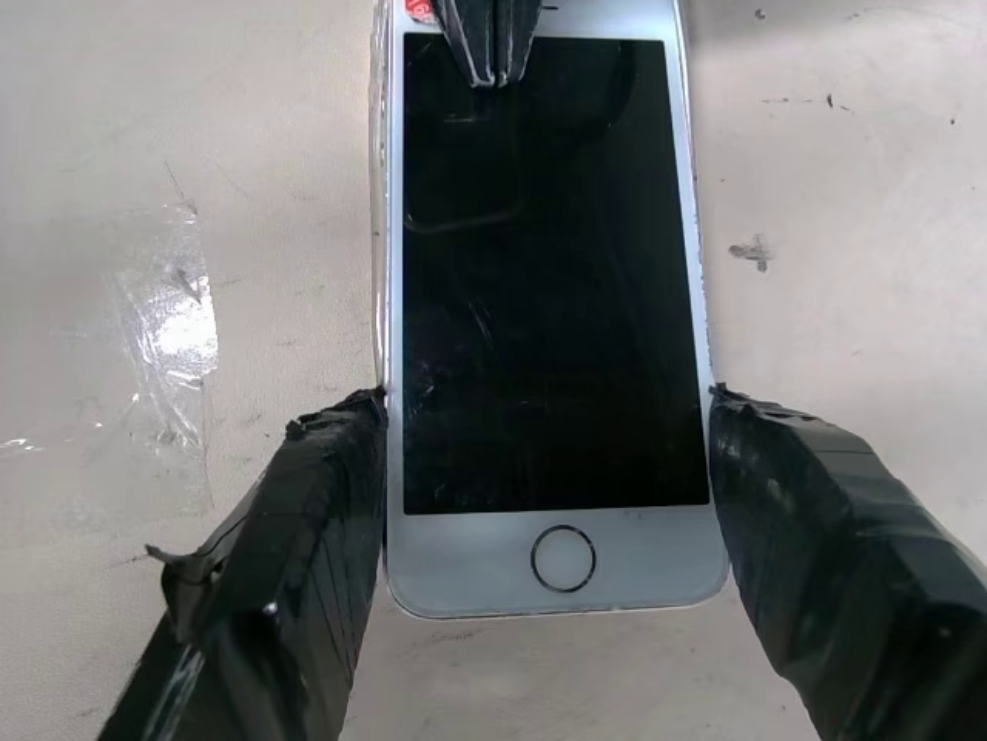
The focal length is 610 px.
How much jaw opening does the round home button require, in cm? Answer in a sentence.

In reality, the round home button is 1.0 centimeters wide.

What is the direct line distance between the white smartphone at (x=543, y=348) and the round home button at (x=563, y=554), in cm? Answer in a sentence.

The real-world distance between the white smartphone at (x=543, y=348) and the round home button at (x=563, y=554) is approximately 3.3 centimeters.

